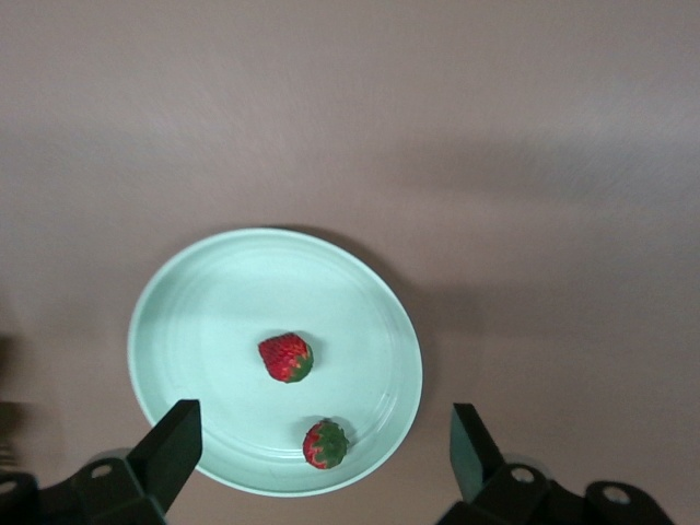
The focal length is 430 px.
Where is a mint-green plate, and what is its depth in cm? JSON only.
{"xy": [244, 287], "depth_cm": 29.0}
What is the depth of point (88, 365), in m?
0.32
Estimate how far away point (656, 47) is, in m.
0.24
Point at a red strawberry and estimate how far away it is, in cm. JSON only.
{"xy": [288, 356], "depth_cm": 27.4}
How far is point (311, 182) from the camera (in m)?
0.27
